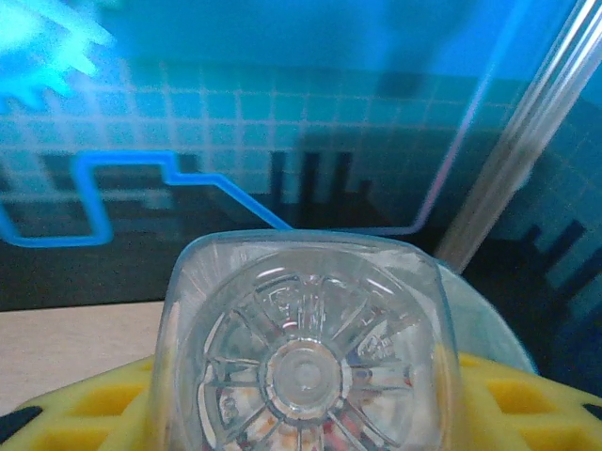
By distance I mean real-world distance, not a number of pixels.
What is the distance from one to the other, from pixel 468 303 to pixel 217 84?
0.33 m

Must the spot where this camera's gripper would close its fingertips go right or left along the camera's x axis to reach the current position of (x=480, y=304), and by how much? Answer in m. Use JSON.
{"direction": "right", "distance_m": 0.155}

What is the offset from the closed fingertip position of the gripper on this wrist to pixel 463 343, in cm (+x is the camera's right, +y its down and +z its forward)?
(14.6, 7.0, 24.3)

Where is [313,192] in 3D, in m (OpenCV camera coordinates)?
(0.016, -0.052, 0.513)

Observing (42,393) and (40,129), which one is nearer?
(40,129)

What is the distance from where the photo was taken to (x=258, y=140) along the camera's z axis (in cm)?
44.2

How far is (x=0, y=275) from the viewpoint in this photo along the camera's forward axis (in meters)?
0.53

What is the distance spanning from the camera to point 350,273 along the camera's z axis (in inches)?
3.29

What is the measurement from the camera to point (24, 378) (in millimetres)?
512

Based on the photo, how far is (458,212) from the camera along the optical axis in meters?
0.59

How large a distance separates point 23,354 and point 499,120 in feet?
2.43

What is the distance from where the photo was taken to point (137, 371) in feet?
0.25

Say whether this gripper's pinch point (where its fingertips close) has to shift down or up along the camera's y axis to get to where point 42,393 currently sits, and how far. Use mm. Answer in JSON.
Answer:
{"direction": "down", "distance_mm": 191}

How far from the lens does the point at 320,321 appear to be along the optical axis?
3.11 inches

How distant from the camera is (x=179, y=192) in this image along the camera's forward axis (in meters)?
0.48

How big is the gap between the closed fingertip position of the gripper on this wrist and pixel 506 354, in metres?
0.27

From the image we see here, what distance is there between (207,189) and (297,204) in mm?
126

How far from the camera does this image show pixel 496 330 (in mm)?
309

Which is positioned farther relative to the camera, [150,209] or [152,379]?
[150,209]

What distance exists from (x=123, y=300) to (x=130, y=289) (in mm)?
32

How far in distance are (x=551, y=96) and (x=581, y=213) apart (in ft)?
0.46

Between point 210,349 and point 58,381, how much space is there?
57.7cm

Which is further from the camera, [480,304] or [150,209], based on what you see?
[150,209]

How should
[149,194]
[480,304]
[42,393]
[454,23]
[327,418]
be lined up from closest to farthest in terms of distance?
[327,418]
[480,304]
[454,23]
[149,194]
[42,393]

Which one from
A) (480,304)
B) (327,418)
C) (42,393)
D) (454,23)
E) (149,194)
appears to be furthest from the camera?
(42,393)

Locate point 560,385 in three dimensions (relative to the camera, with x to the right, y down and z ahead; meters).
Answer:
(0.048, 0.029, 0.068)

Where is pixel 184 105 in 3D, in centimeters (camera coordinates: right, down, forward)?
(-12.7, -13.4, 39.8)
